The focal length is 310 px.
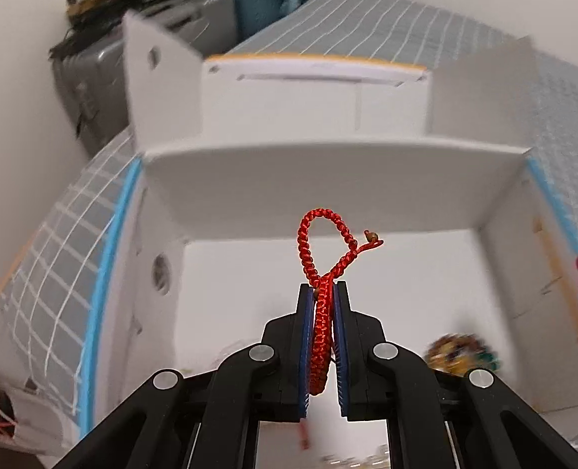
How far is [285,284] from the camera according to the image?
0.28 meters

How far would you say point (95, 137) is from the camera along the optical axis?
1.911 ft

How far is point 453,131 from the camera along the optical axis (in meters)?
0.35

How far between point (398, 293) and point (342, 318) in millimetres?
194

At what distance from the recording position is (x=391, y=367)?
0.222ft

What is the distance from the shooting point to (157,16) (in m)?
0.51

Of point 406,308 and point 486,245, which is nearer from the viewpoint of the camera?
point 406,308

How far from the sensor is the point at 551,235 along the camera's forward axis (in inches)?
7.32

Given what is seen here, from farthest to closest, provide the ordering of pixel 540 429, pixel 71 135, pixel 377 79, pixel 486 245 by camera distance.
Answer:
pixel 71 135 → pixel 377 79 → pixel 486 245 → pixel 540 429

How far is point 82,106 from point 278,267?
0.57 m

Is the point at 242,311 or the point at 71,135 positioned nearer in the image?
the point at 242,311

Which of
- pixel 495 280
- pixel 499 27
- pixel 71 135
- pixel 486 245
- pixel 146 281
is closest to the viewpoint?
pixel 146 281

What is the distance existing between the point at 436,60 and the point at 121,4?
2.569 ft

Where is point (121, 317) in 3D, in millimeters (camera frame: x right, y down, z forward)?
(-105, 52, 167)

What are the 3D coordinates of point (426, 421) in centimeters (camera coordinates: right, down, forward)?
(2.6, 3.8, 4.9)

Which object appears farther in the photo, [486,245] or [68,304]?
[486,245]

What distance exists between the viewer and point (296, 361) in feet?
0.25

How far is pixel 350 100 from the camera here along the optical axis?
405 millimetres

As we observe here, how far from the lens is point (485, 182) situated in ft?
0.79

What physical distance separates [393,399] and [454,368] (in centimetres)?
21.1

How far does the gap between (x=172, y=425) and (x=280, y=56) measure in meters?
0.44

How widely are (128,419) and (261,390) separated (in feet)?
0.11

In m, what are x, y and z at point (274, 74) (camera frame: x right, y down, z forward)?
(-0.024, -0.222, 0.389)
